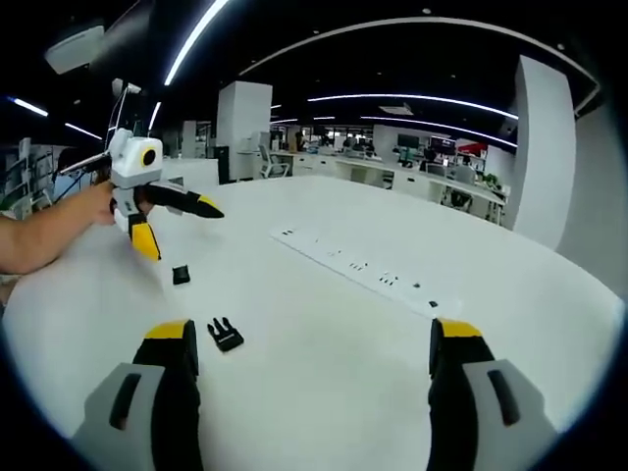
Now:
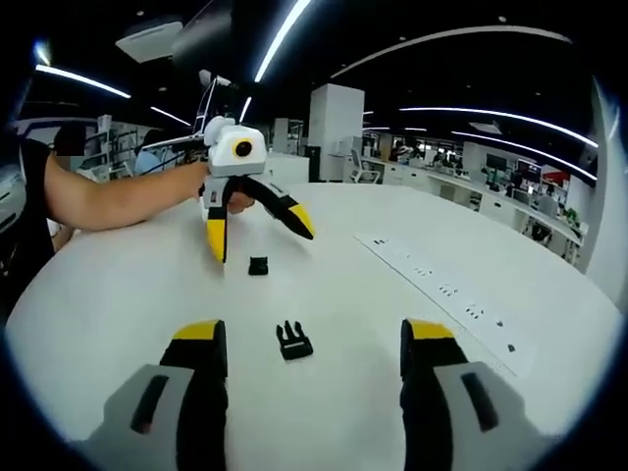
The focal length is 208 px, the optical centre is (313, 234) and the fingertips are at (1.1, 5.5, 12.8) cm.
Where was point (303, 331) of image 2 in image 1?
[231, 324]
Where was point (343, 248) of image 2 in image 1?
[256, 244]
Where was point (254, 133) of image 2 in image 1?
[156, 141]
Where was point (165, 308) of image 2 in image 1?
[107, 330]
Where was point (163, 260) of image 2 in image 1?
[93, 285]
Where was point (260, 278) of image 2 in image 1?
[184, 285]
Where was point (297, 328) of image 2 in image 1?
[225, 322]
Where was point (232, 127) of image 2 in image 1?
[133, 138]
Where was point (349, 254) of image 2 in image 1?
[262, 248]
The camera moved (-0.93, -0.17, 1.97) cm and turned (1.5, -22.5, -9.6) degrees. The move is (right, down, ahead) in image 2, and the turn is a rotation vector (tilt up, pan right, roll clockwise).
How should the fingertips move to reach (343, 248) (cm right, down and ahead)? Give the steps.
Same point in image 1: (256, 244)
Lens distortion: small
Without the rotation = (256, 244) rotated by (-1.5, 22.5, 9.6) degrees = (337, 247)
Disparity in x = 337 - 343 = -6 px, too small to triangulate
Estimated depth ≈ 27.4 cm
Right of the camera ≈ 4.1 cm
Down from the camera ≈ 1.8 cm
Offset = (right, down, depth) - fingertips = (4.1, 1.8, 27.4) - (1.1, 5.5, 12.8) = (3.0, -3.7, 14.6) cm
Between the fingers? no
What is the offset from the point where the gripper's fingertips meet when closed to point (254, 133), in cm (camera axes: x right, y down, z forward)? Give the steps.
Same point in image 1: (156, 141)
Lens distortion: too large to triangulate
Estimated depth ≈ 20.8 cm
Right of the camera ≈ -6.6 cm
Down from the camera ≈ -11.4 cm
Offset = (right, down, depth) - fingertips = (-6.6, -11.4, 20.8) - (1.1, 5.5, 12.8) = (-7.7, -16.9, 8.0) cm
Between the fingers? no
